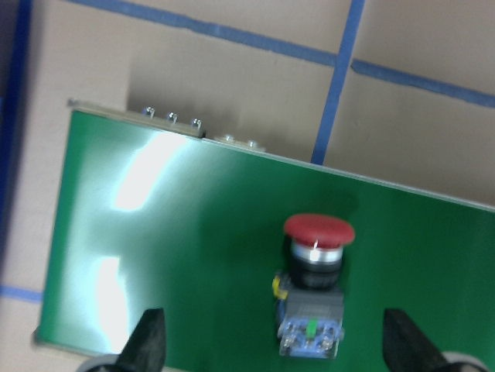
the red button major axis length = 4.3 cm
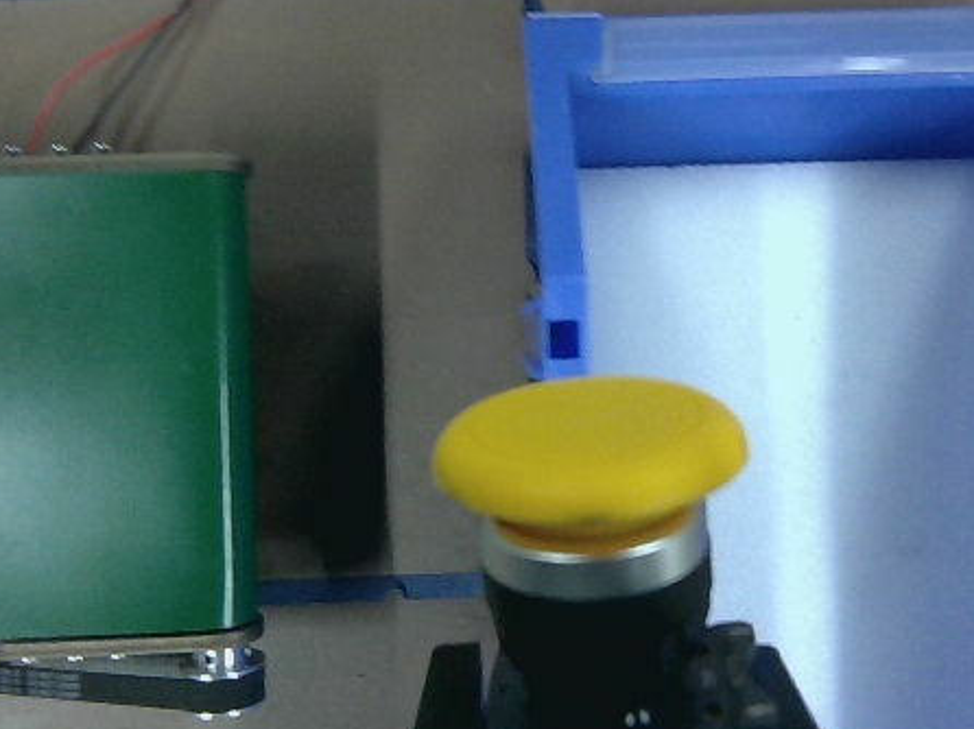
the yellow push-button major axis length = 4.1 cm
